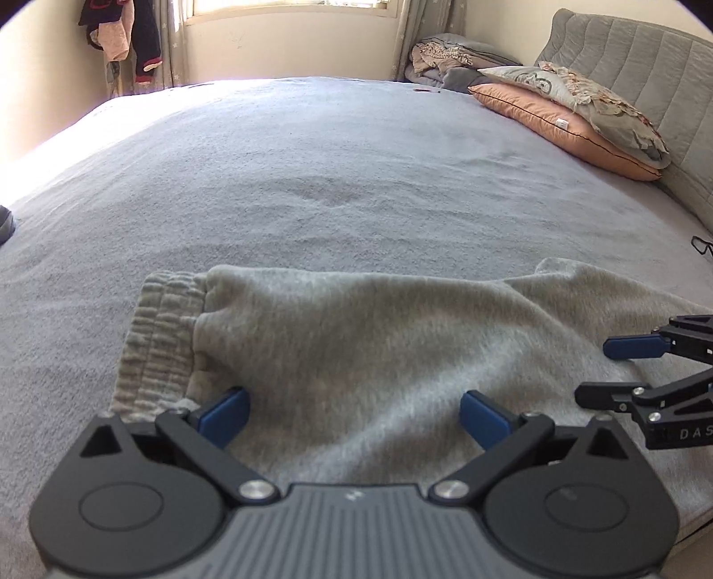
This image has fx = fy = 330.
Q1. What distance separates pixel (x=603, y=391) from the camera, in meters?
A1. 0.146 meters.

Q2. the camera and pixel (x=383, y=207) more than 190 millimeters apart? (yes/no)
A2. Yes.

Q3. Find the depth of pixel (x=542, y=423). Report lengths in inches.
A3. 3.1 inches.

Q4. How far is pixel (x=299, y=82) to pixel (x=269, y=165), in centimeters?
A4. 94.8 centimeters.

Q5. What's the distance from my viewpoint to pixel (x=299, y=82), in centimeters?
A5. 102.0 centimeters.

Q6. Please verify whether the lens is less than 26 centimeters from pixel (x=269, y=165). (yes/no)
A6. No.

